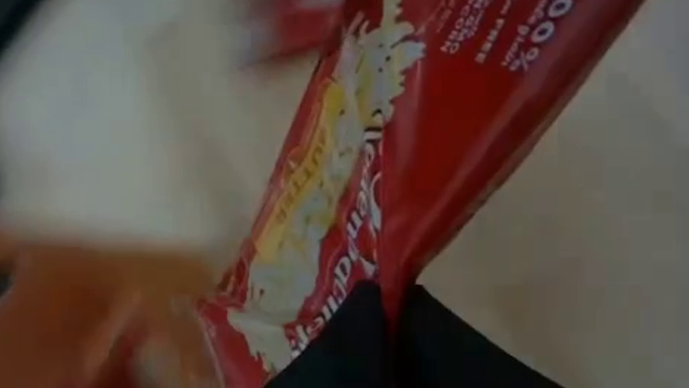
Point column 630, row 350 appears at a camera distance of 18.7 cm.
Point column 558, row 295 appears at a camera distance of 20.2 cm.
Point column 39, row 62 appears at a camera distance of 41.6 cm.
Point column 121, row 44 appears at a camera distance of 36.1 cm.
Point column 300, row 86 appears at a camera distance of 27.7 cm.
